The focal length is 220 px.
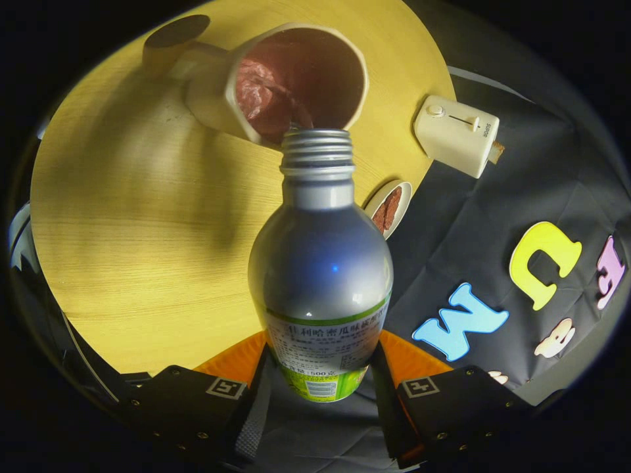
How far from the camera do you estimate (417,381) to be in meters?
0.065

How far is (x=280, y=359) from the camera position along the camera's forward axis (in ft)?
0.330

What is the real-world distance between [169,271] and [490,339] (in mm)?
987

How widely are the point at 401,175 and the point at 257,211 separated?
1.214 feet

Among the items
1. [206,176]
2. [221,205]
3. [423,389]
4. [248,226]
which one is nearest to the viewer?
[423,389]

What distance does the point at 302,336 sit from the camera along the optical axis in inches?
3.19

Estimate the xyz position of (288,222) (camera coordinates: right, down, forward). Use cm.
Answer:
(-1.0, -0.6, 8.0)

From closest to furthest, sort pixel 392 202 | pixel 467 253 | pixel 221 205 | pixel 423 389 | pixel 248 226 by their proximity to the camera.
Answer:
pixel 423 389 → pixel 221 205 → pixel 248 226 → pixel 392 202 → pixel 467 253

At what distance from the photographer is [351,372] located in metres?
0.099

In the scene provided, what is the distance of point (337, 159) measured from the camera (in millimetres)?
75

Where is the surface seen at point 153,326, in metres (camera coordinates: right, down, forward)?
(-0.287, 0.174, 0.261)

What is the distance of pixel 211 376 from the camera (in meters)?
0.070

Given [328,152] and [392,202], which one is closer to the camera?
[328,152]

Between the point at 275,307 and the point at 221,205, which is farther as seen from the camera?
the point at 221,205

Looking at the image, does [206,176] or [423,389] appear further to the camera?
[206,176]

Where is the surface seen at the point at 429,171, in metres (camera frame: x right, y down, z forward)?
(0.396, -0.267, 0.651)

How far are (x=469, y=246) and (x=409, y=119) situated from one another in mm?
508

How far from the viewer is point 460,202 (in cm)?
60.0

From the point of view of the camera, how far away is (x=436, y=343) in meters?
0.634

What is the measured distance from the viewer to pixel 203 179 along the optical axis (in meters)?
0.213

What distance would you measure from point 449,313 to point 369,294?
76.7cm

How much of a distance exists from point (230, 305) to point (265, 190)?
256 millimetres

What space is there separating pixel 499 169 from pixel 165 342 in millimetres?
1076
